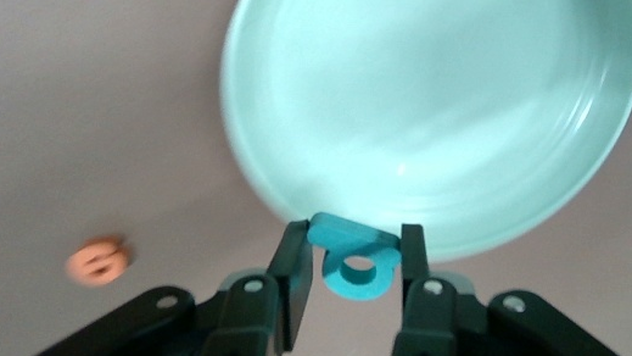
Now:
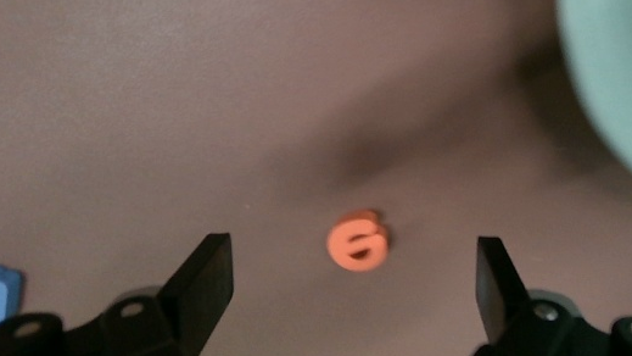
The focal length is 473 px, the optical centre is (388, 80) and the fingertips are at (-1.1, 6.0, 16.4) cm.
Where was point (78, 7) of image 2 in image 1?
out of view
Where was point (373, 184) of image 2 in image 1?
[112, 212]
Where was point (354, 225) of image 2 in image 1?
[92, 249]
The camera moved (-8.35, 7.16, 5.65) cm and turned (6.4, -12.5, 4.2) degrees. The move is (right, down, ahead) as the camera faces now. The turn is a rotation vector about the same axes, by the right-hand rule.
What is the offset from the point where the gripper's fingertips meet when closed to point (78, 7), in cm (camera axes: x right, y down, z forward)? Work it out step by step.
In image 1: out of view, so can't triangulate
Estimated depth ≈ 19.1 cm
Right of the camera ≈ -12.7 cm
Down from the camera ≈ -2.9 cm
Offset = (right, down, depth) - fingertips = (-12.7, -2.9, 19.1) - (-1.1, 6.0, 16.4) = (-11.6, -8.9, 2.7) cm
If I closed now, would that point be between the fingertips? no
